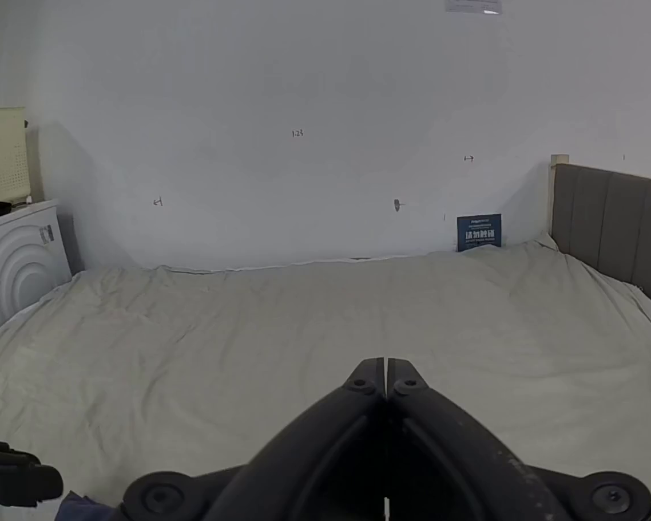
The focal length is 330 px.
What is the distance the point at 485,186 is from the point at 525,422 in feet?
2.99

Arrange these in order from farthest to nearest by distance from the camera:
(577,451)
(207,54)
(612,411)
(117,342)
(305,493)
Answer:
(207,54)
(117,342)
(612,411)
(577,451)
(305,493)

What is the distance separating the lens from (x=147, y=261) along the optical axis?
1379mm

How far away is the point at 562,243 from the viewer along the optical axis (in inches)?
35.13

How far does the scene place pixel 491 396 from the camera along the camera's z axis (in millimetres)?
448

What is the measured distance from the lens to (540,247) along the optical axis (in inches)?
38.13

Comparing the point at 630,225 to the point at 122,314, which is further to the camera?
the point at 122,314

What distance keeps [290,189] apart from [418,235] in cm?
50.1

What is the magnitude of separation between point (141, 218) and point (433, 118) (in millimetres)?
1273

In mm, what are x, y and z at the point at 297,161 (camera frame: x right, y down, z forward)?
(-109, -352, 1135)

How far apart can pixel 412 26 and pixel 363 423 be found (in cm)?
122.4

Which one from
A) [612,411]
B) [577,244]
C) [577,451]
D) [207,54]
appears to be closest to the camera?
[577,451]

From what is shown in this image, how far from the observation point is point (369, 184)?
3.696 feet

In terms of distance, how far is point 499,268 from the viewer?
34.83 inches

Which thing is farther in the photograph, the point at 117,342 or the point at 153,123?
the point at 153,123

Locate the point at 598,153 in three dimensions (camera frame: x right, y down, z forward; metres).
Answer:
(1.087, -0.415, 0.936)

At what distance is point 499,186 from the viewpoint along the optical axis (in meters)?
1.06

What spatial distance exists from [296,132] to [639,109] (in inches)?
58.29

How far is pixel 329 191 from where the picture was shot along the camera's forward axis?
1.16 m

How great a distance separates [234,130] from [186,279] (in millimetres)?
562

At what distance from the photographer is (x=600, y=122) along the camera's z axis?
889mm

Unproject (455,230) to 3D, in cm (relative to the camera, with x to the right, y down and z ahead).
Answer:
(48.0, -10.7, 113.9)

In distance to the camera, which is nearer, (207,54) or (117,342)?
(117,342)
